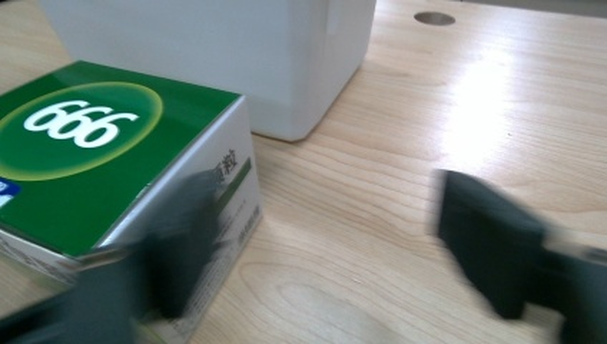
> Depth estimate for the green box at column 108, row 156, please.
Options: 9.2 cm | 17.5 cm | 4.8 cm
9.2 cm
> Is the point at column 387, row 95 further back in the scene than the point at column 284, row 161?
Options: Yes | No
Yes
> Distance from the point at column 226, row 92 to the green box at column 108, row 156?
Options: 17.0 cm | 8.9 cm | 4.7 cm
4.7 cm
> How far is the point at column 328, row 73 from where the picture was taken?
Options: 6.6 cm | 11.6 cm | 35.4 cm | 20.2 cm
20.2 cm
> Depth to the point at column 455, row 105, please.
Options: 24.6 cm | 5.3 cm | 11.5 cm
24.6 cm
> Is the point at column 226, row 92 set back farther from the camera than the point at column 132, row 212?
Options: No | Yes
Yes
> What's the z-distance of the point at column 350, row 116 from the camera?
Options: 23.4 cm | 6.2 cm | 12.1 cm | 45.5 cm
23.4 cm
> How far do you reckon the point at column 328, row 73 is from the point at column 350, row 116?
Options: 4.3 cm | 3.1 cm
4.3 cm
